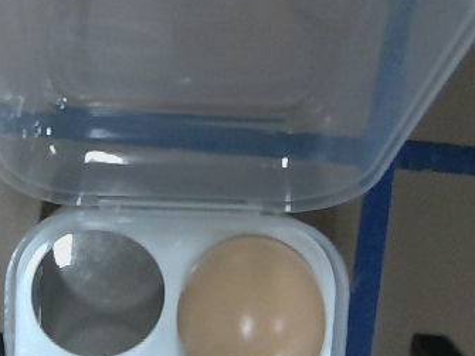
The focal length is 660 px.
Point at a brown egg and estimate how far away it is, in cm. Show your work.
Position in the image: (253, 318)
Edges: (183, 343), (321, 297)
Span in pixels = sqrt((321 - 183)^2 + (343 - 297)^2) = 145 px
Physical span ≈ 3.9 cm
Distance = focal length * physical span / span in pixels = 660 * 3.9 / 145 = 17.8 cm
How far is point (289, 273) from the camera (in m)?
0.178
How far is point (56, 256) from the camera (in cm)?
19.3
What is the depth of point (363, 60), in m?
0.221
